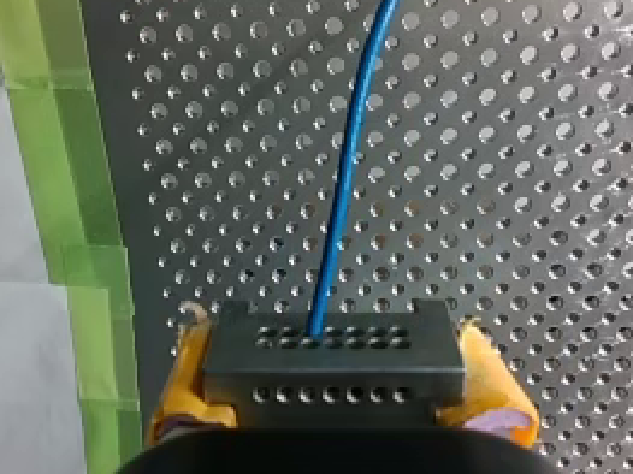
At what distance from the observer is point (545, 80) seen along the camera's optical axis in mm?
380

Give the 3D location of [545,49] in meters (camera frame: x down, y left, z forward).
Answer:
(-0.096, -0.117, 0.374)

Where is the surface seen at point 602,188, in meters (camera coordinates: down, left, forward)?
(-0.026, -0.156, 0.395)

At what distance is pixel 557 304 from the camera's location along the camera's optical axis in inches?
16.69

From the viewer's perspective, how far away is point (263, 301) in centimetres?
43.8

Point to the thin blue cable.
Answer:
(342, 186)

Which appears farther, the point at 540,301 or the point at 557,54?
the point at 540,301

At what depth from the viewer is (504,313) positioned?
16.81 inches

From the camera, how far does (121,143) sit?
1.357 ft

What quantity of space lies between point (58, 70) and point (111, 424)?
229mm

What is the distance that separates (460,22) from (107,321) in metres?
0.273

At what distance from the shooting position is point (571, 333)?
42.5 cm

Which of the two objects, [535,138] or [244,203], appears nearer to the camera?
[535,138]

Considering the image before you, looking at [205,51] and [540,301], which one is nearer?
[205,51]

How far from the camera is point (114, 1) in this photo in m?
0.388

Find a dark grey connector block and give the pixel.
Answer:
[335,362]

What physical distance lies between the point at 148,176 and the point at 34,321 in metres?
0.127

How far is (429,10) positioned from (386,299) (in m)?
0.165

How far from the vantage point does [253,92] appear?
39.6 cm
